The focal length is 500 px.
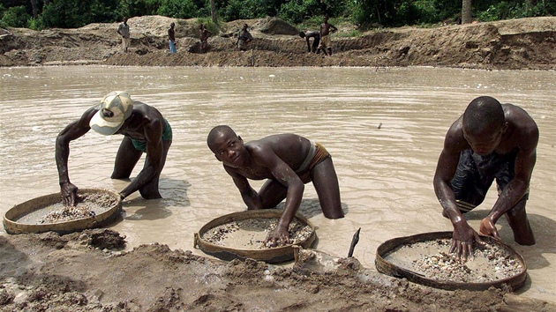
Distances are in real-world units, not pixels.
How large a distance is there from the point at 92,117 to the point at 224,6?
29.7 m

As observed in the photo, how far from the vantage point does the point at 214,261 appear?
2.90m

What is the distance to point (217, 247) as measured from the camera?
3000 millimetres

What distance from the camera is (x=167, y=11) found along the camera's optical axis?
1310 inches

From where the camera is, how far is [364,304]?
2.35 metres

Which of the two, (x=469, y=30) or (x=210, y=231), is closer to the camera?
(x=210, y=231)

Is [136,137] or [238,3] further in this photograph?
[238,3]

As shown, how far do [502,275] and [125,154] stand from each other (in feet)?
11.7

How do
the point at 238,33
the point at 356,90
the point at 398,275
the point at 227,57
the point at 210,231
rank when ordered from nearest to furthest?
the point at 398,275, the point at 210,231, the point at 356,90, the point at 227,57, the point at 238,33

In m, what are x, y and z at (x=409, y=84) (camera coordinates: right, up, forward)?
(3.11, 1.71, 11.88)

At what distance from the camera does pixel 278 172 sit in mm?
3486

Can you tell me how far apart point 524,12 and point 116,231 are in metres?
20.7

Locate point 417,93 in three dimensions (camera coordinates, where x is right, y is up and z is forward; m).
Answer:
(2.81, 1.25, 10.04)

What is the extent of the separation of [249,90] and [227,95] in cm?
101

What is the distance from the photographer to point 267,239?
10.4ft

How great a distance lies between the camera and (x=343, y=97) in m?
10.0

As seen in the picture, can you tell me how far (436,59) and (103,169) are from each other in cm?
1431

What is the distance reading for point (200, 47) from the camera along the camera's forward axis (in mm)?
24469

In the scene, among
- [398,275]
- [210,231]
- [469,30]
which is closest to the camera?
[398,275]

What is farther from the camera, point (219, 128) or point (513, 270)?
point (219, 128)

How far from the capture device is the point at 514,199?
3.03m

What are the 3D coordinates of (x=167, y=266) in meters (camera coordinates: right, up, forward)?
(-0.63, -0.63, 2.83)

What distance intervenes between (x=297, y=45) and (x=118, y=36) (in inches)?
447
